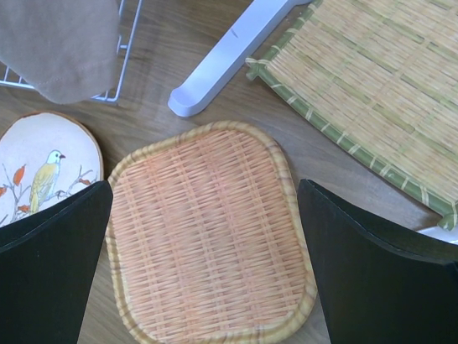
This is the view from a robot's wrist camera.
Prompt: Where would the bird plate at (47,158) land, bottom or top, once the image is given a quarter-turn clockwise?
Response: top

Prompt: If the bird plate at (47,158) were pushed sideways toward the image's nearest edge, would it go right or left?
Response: left

